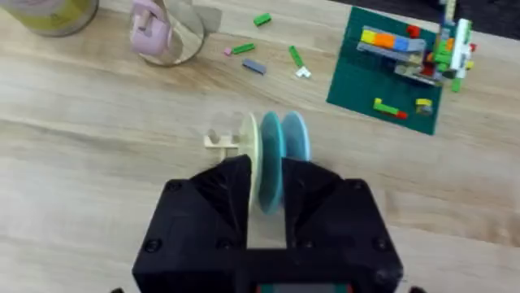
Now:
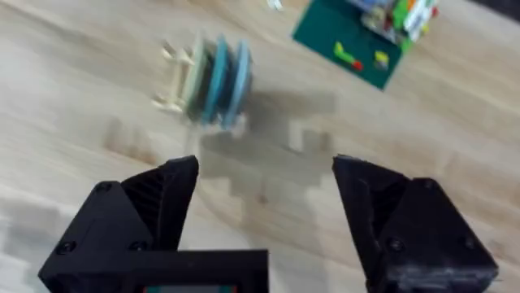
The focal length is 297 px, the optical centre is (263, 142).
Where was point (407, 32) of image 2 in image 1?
[453, 72]
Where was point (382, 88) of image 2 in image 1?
[431, 132]
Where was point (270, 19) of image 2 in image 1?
[302, 88]
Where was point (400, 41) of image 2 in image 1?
[442, 82]
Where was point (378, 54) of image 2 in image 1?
[419, 100]
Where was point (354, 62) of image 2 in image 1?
[397, 113]
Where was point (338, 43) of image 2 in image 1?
[377, 98]
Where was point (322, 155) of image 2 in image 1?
[390, 216]
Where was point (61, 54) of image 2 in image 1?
[97, 163]
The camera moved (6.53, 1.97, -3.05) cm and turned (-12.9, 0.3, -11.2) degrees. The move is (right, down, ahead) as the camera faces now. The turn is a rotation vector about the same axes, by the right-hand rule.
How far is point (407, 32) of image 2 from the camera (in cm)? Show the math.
In image 1: (453, 72)
Lens distortion: small
Corrected for the turn = (453, 72) rotated by (12.9, -0.3, 11.2) degrees = (481, 39)
Disparity in x = 481 - 407 = 74 px
Pixels from centre = 481 - 263 = 218 px
Depth = (focal length * move right - pixels from centre * move ahead) / disparity = (297 * 6.53 - 218 * (-3.05)) / 74 = (1939.41 - (-664.9)) / 74 = 2604.31 / 74 = 35.2 cm
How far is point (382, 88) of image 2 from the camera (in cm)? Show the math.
In image 1: (431, 132)
Lens distortion: small
Corrected for the turn = (431, 132) rotated by (12.9, -0.3, 11.2) degrees = (438, 98)
Disparity in x = 438 - 382 = 56 px
Pixels from centre = 438 - 263 = 175 px
Depth = (focal length * move right - pixels from centre * move ahead) / disparity = (297 * 6.53 - 175 * (-3.05)) / 56 = (1939.41 - (-533.75)) / 56 = 2473.16 / 56 = 44.2 cm
